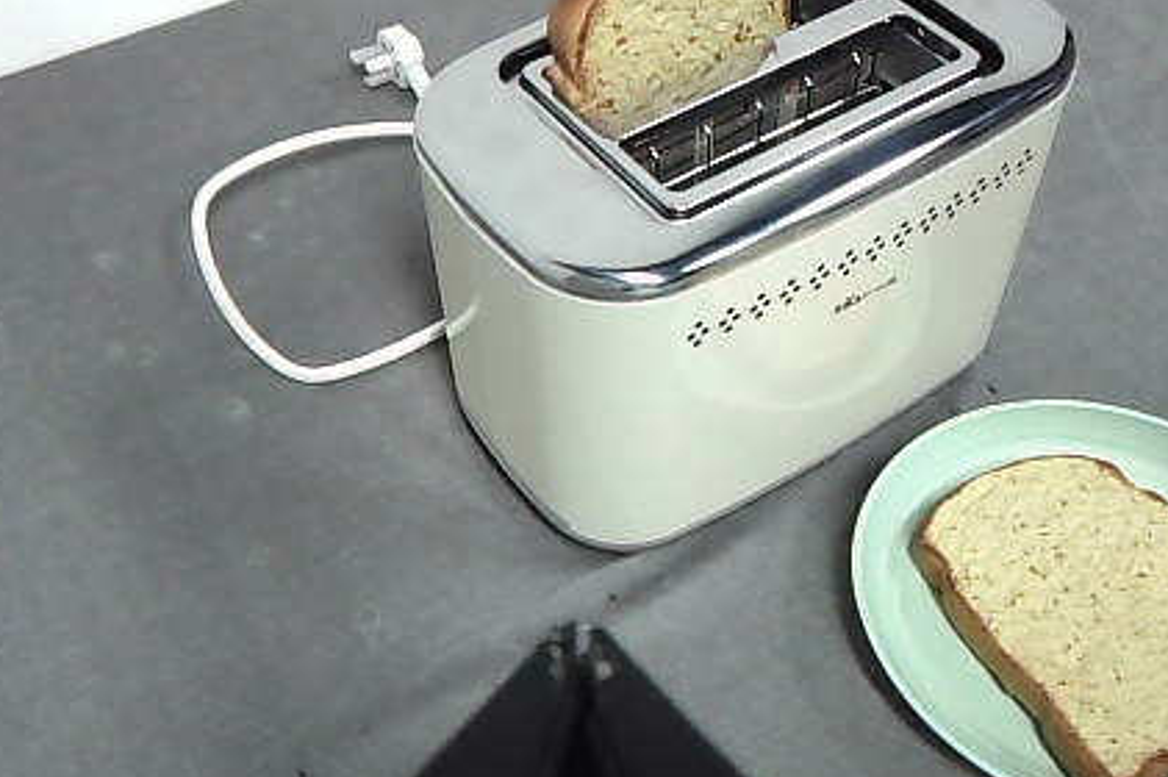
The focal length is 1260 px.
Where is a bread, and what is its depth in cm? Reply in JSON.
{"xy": [1119, 620], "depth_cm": 50.2}
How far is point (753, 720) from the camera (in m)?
0.51
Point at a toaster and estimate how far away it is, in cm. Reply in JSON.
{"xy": [739, 289], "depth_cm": 43.7}
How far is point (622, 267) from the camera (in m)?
0.42
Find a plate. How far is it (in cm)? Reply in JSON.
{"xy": [905, 578], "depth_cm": 53.4}
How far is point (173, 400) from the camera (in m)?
0.63
